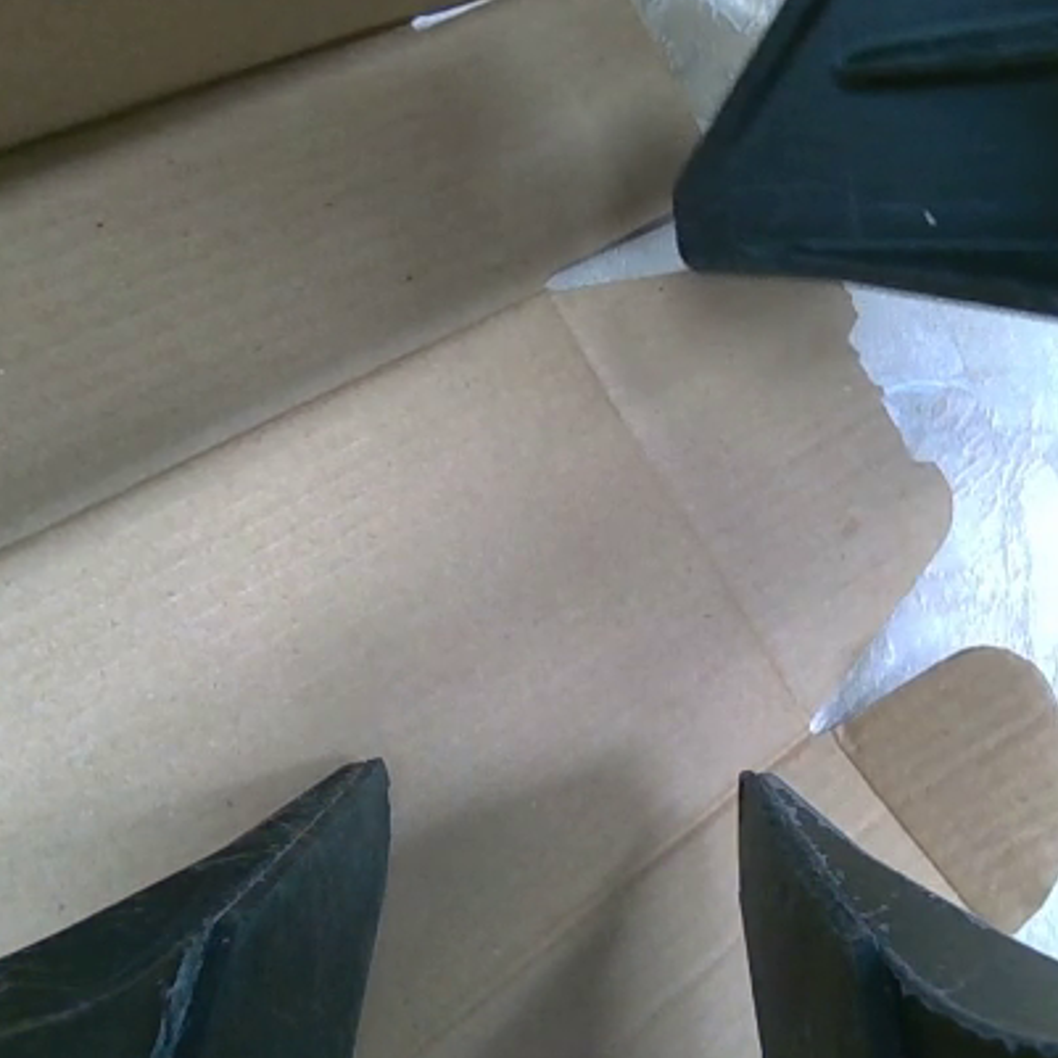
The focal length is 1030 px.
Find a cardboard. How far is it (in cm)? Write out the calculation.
Position in the image: (22, 333)
Edge pixels: (100, 127), (242, 428)
Apparent span = √((242 − 100)² + (428 − 127)²) = 333 px
True span ≈ 4.9 cm
Distance = focal length × true span ÷ apparent span = 1030 × 4.9 ÷ 333 = 15.2 cm
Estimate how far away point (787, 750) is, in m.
0.182
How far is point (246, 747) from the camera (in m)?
0.147
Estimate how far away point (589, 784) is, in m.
0.167
